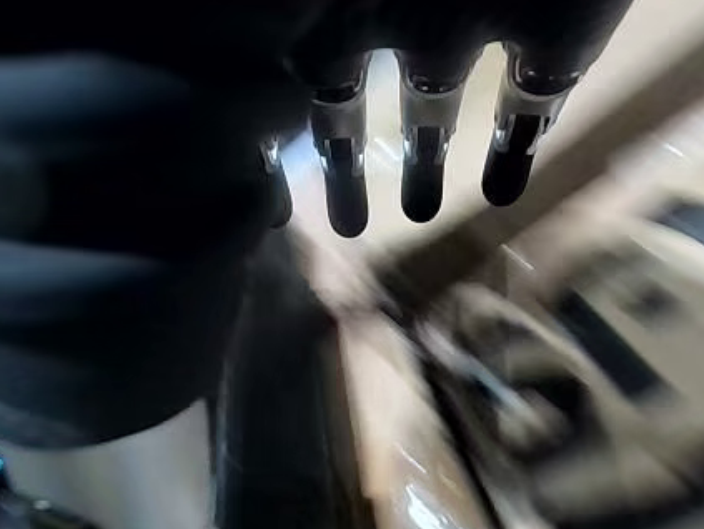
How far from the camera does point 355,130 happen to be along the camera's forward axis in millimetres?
124

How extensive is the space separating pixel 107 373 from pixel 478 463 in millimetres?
155

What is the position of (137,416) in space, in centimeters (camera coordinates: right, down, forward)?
(-3.2, 2.3, 7.7)

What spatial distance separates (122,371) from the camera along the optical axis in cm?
7.0

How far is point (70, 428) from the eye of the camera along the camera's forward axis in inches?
2.92

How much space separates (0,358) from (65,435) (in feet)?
0.06

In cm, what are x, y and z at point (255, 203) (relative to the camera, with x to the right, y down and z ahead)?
(-1.2, -0.8, 6.7)

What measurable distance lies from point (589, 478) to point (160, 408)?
155mm

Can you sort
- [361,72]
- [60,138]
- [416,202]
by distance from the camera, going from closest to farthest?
[60,138] → [361,72] → [416,202]

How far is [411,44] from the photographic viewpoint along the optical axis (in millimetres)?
66

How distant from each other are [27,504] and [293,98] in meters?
0.08

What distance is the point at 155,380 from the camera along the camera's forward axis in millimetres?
74

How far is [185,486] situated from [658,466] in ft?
0.51

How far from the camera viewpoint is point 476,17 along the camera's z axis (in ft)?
0.21

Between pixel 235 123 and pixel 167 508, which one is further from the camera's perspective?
pixel 167 508

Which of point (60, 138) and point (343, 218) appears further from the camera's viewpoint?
point (343, 218)

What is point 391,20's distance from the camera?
0.06 meters

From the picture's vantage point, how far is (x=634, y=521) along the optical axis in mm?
155

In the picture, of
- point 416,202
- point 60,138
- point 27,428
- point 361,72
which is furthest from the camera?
point 416,202

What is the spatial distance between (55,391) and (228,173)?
0.04 metres

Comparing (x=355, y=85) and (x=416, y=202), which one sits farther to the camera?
(x=416, y=202)

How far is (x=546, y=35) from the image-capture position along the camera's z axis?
6.9cm

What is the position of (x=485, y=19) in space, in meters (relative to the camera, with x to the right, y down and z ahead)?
(0.017, -0.030, 0.064)
